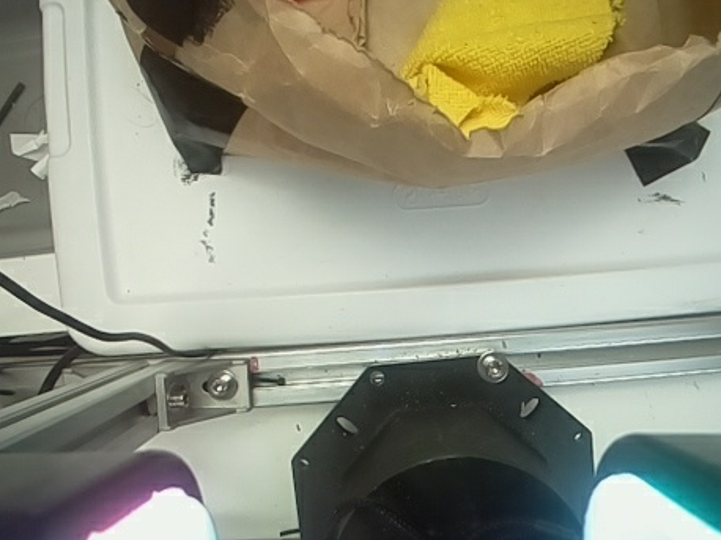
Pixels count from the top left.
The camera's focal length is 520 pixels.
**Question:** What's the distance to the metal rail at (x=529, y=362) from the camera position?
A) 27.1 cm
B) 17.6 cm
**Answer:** A) 27.1 cm

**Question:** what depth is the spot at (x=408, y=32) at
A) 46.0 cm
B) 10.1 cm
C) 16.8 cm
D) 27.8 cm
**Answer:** D) 27.8 cm

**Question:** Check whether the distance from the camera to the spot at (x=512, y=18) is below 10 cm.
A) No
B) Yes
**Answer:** A) No

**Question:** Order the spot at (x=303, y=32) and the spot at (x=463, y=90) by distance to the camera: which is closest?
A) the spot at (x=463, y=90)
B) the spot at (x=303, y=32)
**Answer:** B) the spot at (x=303, y=32)

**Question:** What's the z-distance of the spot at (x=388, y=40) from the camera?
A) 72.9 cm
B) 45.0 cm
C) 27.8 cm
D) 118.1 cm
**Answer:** C) 27.8 cm

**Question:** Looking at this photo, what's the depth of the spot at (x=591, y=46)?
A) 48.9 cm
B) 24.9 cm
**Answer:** B) 24.9 cm

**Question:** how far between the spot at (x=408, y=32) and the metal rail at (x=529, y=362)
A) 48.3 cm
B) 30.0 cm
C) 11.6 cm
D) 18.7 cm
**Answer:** D) 18.7 cm

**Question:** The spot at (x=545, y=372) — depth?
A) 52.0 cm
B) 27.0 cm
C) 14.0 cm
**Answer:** B) 27.0 cm

